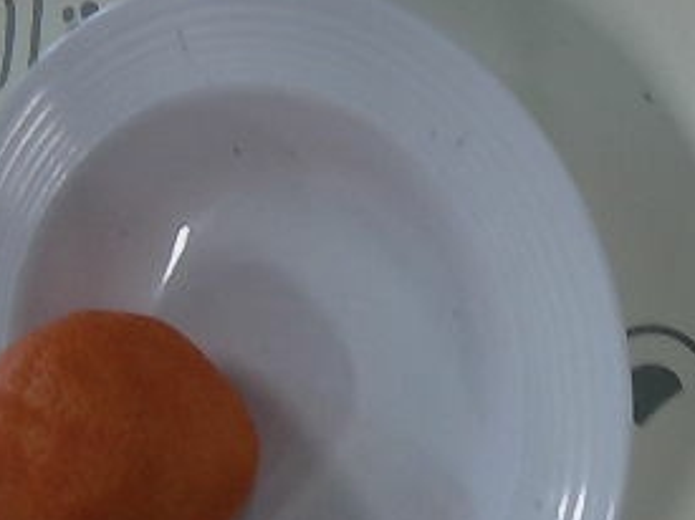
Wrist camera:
Q1. What's the camera depth reading for point [173, 147]? (Unit: centimeters) Digits only.
A1. 35.6

Q2. What's the depth to point [324, 155]? (Unit: centimeters) Digits only.
A2. 33.3

Q3. Between point [577, 233] and point [198, 44], which is further from where the shot was taken?
A3. point [198, 44]

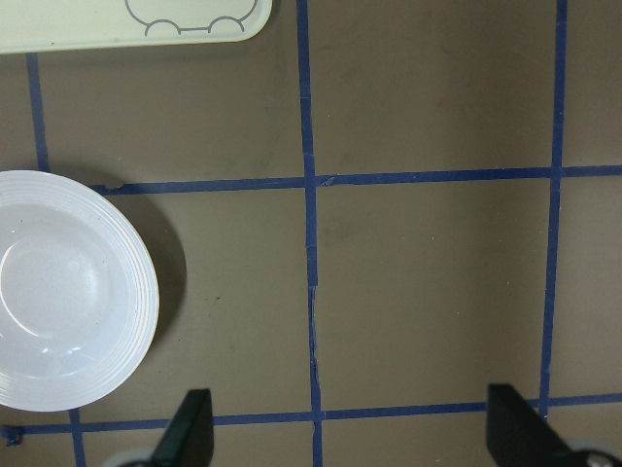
Q4. What's the camera depth reading for point [57, 185]? (Unit: centimeters) Digits only.
A4. 38.8

Q5. What's the depth to point [285, 229]? (Unit: centimeters) Digits only.
A5. 43.4

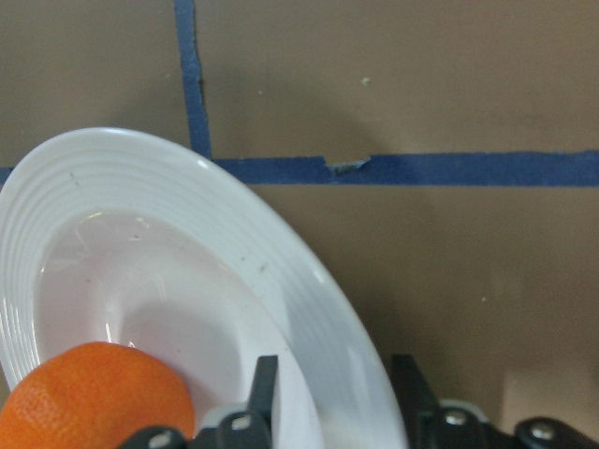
Q6. What's the camera depth reading for point [280, 197]? (Unit: centimeters) Digits only.
A6. 16.0

Q7. What's the depth to point [287, 156]? (Unit: centimeters) Digits only.
A7. 15.5

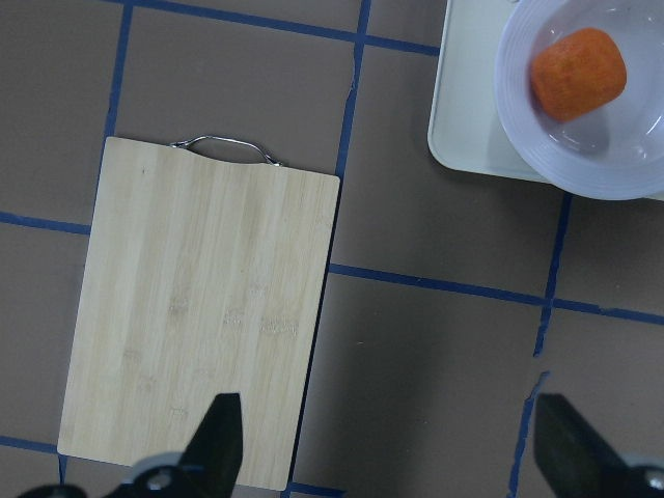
Q8. What's the camera depth reading for point [139, 254]? (Unit: centimeters) Digits only.
A8. 49.3

Q9. What's the depth to point [195, 90]? (Unit: centimeters) Digits only.
A9. 49.5

